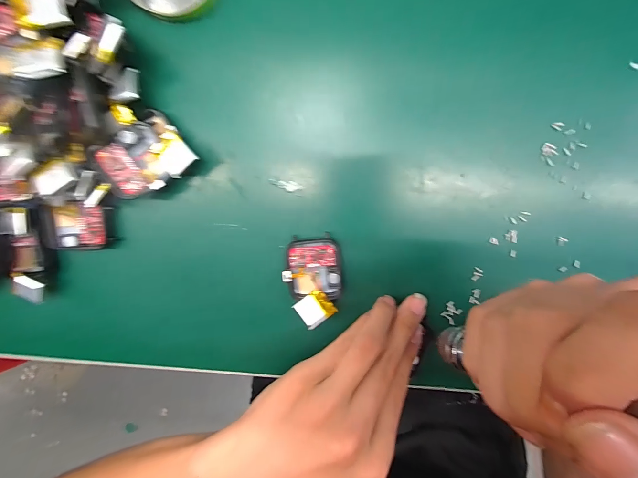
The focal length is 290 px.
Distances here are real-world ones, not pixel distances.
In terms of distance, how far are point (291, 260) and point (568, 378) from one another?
0.494 ft

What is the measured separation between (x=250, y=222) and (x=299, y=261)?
3.39 inches

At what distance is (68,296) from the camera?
23.2 cm

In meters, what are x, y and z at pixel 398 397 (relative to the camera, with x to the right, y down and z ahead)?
(0.048, 0.096, 0.177)

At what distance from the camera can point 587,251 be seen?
196 millimetres

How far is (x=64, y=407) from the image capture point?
42.05 inches

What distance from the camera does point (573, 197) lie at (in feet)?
0.628

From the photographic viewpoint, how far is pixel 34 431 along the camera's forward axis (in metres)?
1.085

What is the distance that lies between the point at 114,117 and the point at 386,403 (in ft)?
0.777

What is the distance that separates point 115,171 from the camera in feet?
0.596

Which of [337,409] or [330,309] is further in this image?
[330,309]

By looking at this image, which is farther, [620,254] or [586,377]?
[620,254]

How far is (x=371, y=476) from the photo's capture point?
0.496ft

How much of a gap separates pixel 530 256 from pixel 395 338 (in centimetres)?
10.9

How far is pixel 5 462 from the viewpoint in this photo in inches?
43.91

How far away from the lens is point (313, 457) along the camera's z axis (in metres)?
0.153

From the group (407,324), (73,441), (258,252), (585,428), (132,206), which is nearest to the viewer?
(585,428)

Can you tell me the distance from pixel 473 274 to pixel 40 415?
1.533 meters

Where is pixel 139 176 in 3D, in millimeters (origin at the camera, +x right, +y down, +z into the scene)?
(-114, -40, 186)

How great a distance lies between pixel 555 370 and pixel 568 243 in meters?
0.158

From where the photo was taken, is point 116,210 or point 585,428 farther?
point 116,210

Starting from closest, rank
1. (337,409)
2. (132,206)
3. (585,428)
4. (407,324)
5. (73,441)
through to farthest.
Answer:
(585,428) → (337,409) → (407,324) → (132,206) → (73,441)

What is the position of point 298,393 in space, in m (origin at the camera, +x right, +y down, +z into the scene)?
(-0.012, 0.089, 0.167)
